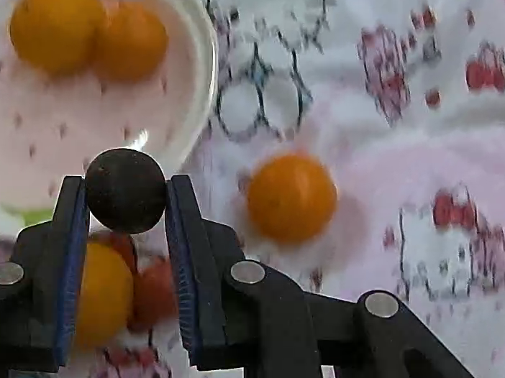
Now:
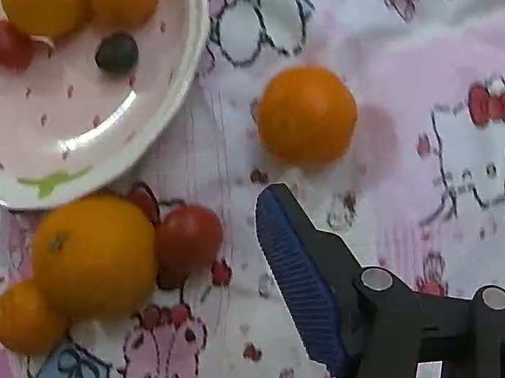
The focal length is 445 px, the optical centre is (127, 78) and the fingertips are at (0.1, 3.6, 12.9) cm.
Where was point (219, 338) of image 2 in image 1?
out of view
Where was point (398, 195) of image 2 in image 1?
[360, 278]
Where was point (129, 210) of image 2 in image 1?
[109, 255]
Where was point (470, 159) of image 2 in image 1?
[427, 255]
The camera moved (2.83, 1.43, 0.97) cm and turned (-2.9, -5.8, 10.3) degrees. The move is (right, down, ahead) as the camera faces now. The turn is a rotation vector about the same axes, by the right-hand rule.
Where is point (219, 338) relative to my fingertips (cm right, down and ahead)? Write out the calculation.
In image 1: out of view, so can't triangulate
Depth ≈ 16.6 cm
Right of the camera ≈ 4.0 cm
Down from the camera ≈ 11.3 cm
Offset = (right, down, depth) − fingertips = (4.0, 11.3, 16.6) − (0.1, 3.6, 12.9) = (3.9, 7.7, 3.7) cm
Would the fingertips close on that exact spot? no
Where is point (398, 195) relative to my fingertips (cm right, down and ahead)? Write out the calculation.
In image 1: (360, 278)
Lens distortion: too large to triangulate
Depth ≈ 14.7 cm
Right of the camera ≈ 10.7 cm
Down from the camera ≈ 4.6 cm
Offset = (right, down, depth) − fingertips = (10.7, 4.6, 14.7) − (0.1, 3.6, 12.9) = (10.6, 1.0, 1.8) cm
Would the fingertips close on that exact spot? no
